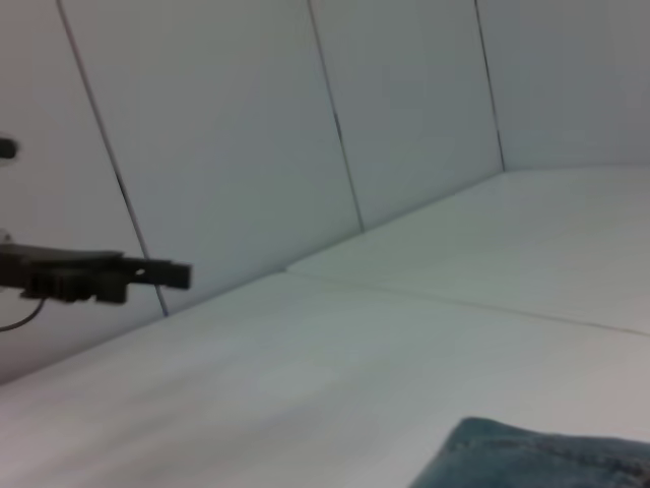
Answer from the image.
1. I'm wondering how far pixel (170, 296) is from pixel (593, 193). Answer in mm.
Somewhere around 685 millimetres.
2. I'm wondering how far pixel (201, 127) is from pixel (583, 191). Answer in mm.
Somewhere around 625 millimetres.
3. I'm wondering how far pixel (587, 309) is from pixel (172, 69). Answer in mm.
Somewhere around 650 millimetres.
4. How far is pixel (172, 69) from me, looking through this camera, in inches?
The depth is 35.5 inches.
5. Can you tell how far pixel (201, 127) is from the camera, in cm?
The camera is 93.4 centimetres from pixel (201, 127).
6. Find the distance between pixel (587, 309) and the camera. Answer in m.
Somewhere near 0.595 metres.
